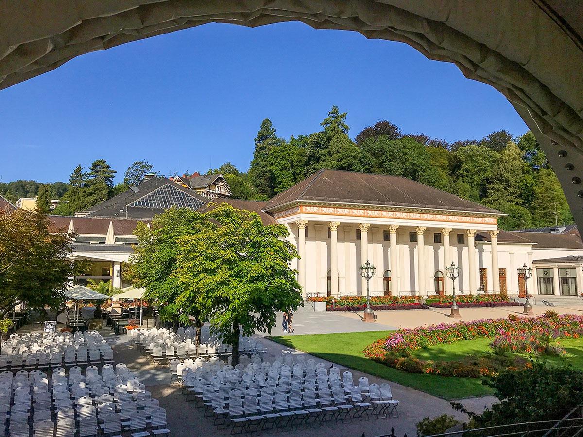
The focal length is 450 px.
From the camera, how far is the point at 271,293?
51.1 ft

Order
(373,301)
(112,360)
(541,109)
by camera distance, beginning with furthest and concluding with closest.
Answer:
1. (373,301)
2. (112,360)
3. (541,109)

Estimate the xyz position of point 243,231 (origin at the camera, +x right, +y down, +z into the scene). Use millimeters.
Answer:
(-1737, 485, 16406)

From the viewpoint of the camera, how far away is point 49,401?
12.2 meters

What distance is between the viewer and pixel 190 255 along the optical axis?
1664 centimetres

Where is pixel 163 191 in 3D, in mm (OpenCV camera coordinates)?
(-19611, -4221, 69500)

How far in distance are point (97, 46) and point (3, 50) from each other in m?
0.73

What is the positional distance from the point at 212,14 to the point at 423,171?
7978cm

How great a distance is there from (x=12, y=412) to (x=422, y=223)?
1810 inches

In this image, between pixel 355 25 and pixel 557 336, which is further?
pixel 557 336

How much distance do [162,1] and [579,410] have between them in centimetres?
903

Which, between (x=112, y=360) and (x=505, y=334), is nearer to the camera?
(x=112, y=360)

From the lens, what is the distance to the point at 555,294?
6141 centimetres

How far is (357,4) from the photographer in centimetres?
359

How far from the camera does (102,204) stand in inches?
2726

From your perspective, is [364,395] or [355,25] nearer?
[355,25]

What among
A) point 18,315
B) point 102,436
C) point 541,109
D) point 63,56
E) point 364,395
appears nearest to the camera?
point 63,56

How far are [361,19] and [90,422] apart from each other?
11013 millimetres

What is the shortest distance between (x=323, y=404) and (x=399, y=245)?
43451 mm

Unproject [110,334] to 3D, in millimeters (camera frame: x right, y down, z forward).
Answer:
(-10972, 7006, 27328)

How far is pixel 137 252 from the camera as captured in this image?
3409 centimetres

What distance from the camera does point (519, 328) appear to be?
83.6 feet

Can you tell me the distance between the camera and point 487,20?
3576 millimetres
